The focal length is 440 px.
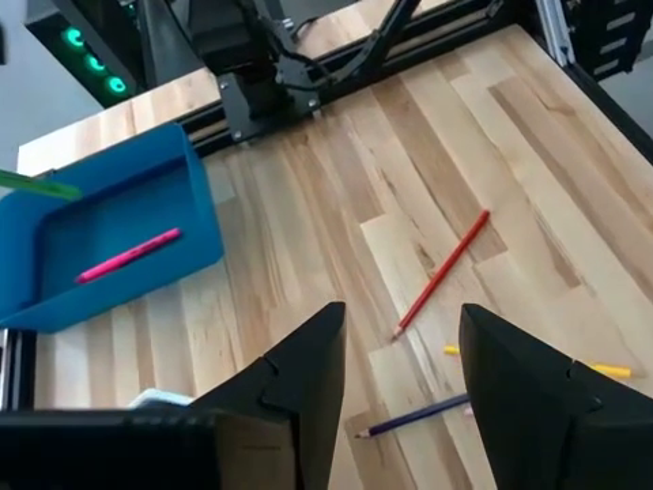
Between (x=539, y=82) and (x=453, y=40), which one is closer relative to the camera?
(x=539, y=82)

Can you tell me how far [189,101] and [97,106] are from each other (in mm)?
1918

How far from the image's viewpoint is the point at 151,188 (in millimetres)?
626

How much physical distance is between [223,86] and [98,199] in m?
0.235

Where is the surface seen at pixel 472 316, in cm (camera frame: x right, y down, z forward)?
(3.4, 1.6, 9.8)

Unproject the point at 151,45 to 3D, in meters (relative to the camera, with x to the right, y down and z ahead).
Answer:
(-0.795, -0.914, 2.103)

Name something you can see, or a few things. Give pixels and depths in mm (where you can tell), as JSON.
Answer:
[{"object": "pink stick", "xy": [131, 253]}, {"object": "blue bin", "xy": [18, 281], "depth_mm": 568}]

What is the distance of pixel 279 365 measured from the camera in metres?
0.072

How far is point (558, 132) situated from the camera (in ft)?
1.624

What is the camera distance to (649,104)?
4.699ft

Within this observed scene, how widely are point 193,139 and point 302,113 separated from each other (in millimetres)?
159

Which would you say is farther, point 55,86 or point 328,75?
point 55,86

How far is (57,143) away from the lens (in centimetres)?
73.3

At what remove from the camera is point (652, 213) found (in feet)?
1.378

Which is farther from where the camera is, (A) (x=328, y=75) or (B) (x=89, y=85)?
(B) (x=89, y=85)

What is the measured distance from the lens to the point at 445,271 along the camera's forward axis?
452mm

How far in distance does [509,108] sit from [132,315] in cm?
52.1

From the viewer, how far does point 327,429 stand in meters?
0.081
